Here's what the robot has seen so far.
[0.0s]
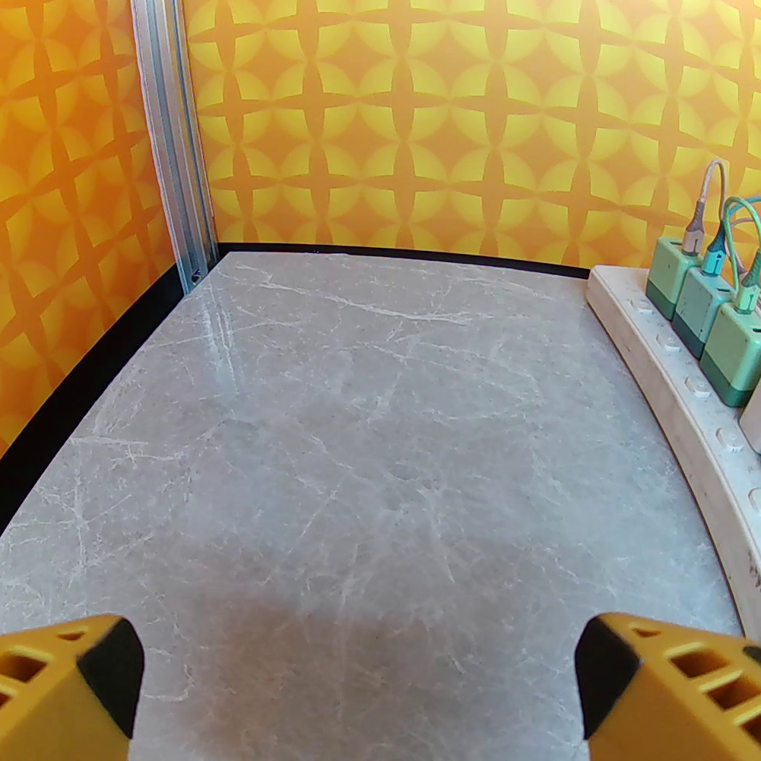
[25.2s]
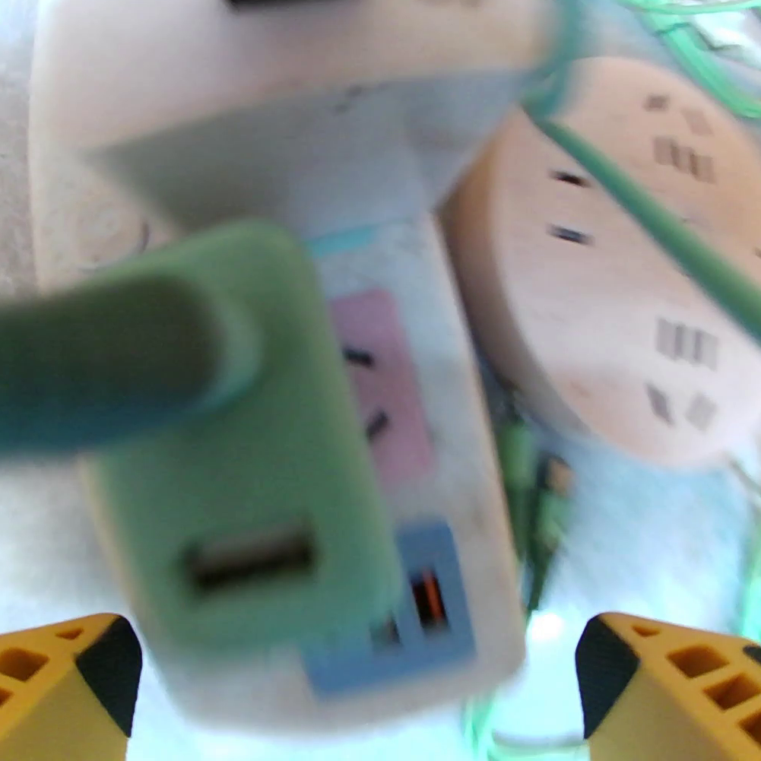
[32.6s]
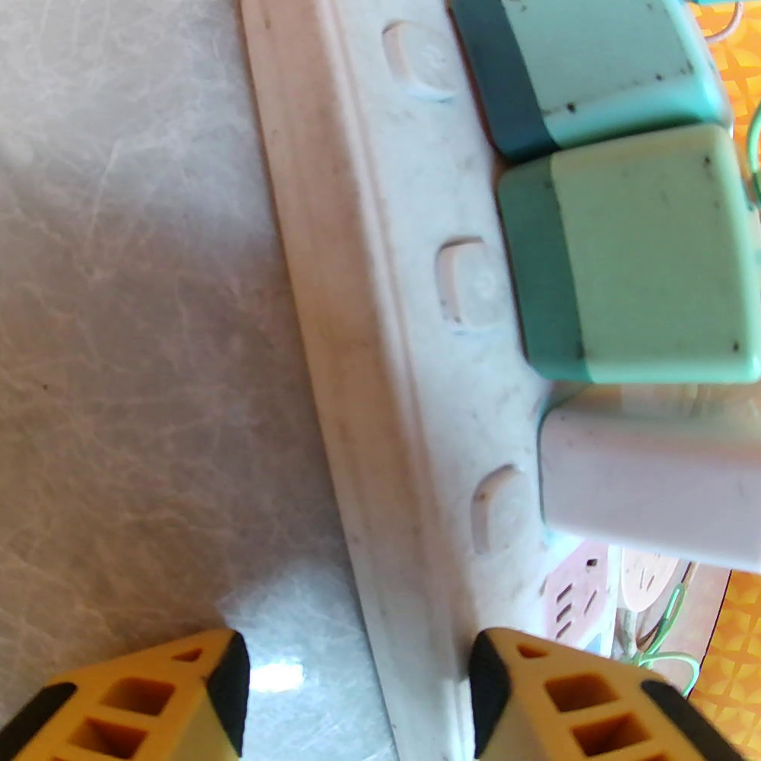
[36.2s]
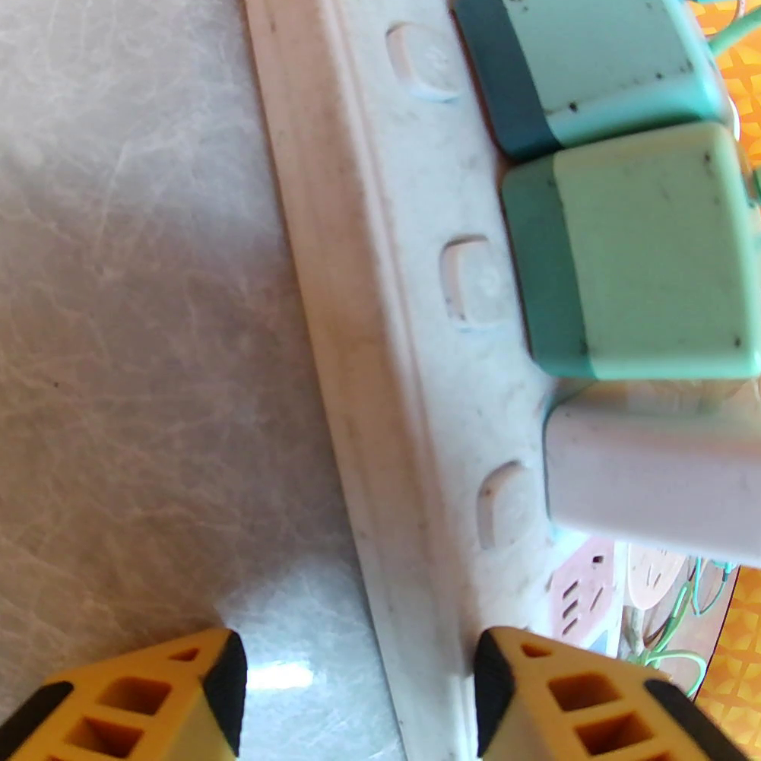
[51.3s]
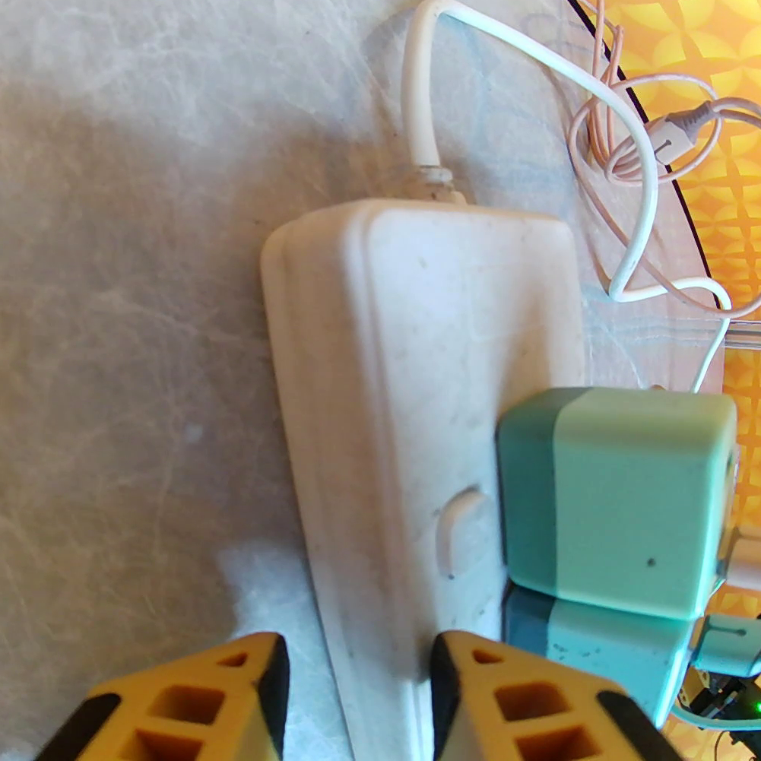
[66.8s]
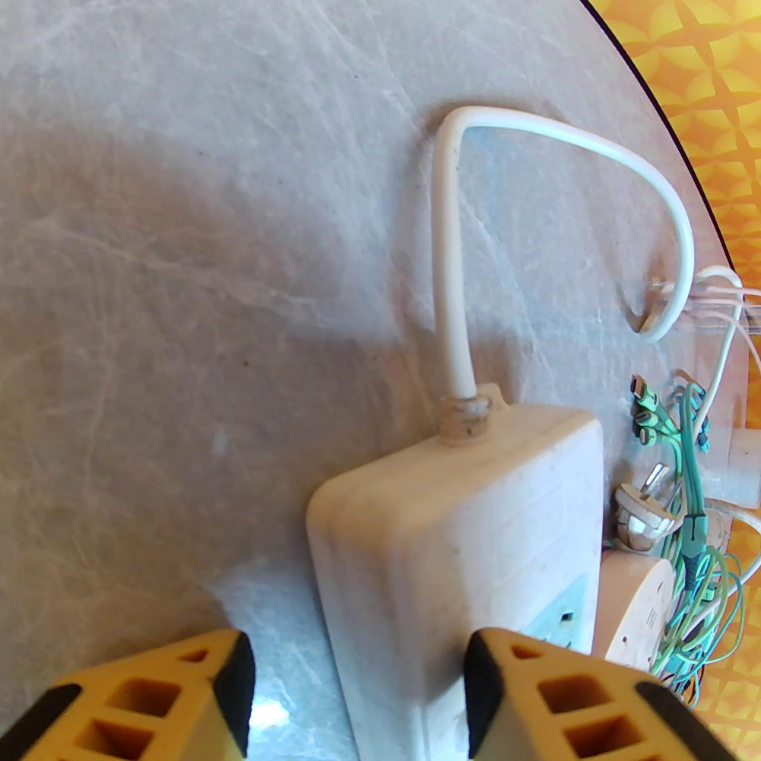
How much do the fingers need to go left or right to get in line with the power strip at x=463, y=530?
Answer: I need to move sideways to line up with the power strip at x=463, y=530, and the move is 2.8cm to the right.
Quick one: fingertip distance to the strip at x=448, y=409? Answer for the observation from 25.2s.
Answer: The straight-line distance between the gripper tips and the strip at x=448, y=409 is 4.8cm.
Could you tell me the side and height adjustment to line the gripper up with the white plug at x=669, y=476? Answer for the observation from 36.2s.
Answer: For a straight-on approach to the white plug at x=669, y=476, shift the end effector 6.2cm to the right and 3.5cm up.
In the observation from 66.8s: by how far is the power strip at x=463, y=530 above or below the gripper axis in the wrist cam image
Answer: From the hand camera's perspective, the power strip at x=463, y=530 is offset from the gripper centerline by 1.8cm up.
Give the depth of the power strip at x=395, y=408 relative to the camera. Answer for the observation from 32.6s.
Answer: The distance from the camera to the power strip at x=395, y=408 comes out to 7.7cm.
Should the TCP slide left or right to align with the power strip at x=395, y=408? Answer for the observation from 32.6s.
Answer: To bring the tool in line with the power strip at x=395, y=408, nudge it right.
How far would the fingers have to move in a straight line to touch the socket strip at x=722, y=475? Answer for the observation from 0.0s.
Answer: The distance separating the socket strip at x=722, y=475 from the fingertips is 21.0cm.
